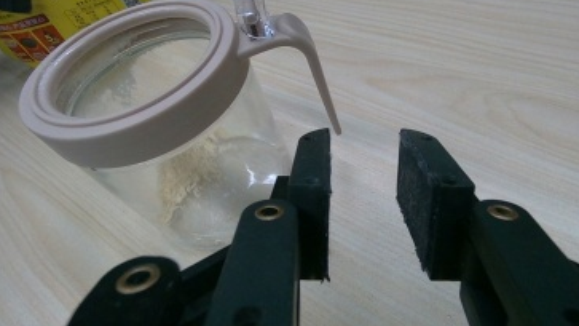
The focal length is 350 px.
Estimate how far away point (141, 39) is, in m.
0.158
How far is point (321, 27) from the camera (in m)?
0.285
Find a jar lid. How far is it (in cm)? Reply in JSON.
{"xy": [106, 136], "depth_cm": 10.3}
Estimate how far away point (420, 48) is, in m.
0.250
